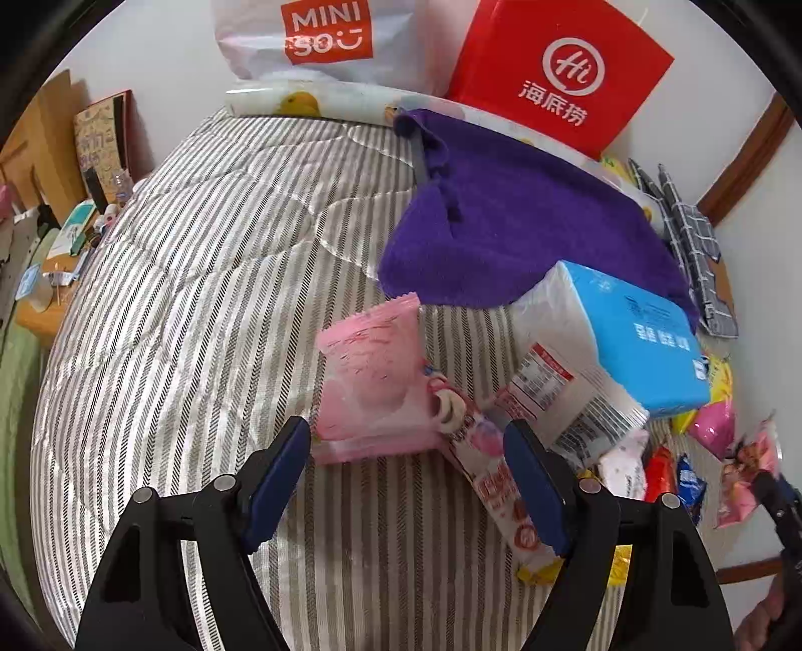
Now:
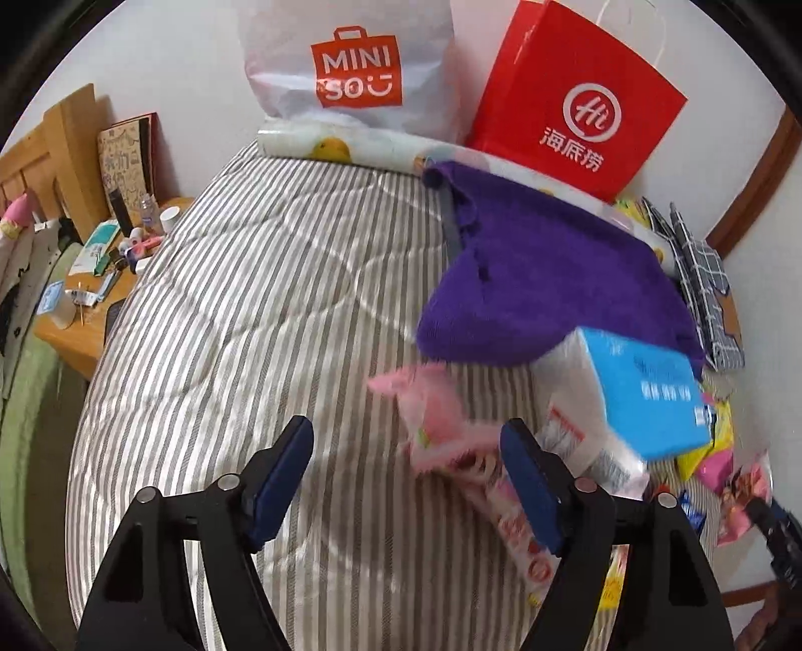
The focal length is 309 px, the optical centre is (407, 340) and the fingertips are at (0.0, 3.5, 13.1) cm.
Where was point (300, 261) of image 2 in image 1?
[260, 206]
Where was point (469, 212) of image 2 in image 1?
[441, 156]
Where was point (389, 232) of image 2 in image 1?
[355, 176]
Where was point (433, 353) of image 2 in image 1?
[397, 289]
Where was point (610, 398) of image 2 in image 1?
[601, 337]
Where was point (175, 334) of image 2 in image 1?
[130, 287]
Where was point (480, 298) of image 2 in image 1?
[449, 234]
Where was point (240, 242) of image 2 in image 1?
[202, 194]
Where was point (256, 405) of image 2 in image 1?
[204, 352]
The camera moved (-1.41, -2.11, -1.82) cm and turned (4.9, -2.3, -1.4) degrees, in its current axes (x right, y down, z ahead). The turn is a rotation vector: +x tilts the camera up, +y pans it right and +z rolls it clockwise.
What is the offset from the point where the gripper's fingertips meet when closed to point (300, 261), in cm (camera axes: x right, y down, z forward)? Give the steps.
Same point in image 1: (260, 206)
Lens distortion: too large to triangulate
Estimated depth ≈ 21.5 cm
Right of the camera ≈ -7.9 cm
Down from the camera ≈ -6.0 cm
From the fingertips = (right, down, depth) − fingertips = (-7.9, -6.0, 21.5) − (0.0, 3.5, 13.1) = (-7.9, -9.5, 8.4) cm
Is that point where the fingertips would close? no
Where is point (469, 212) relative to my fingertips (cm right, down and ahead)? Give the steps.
Same point in image 1: (441, 156)
Lens distortion: too large to triangulate
Estimated depth ≈ 25.2 cm
Right of the camera ≈ 5.5 cm
Down from the camera ≈ -11.3 cm
From the fingertips = (right, down, depth) − fingertips = (5.5, -11.3, 25.2) − (0.0, 3.5, 13.1) = (5.5, -14.8, 12.1) cm
Is that point where the fingertips would close? no
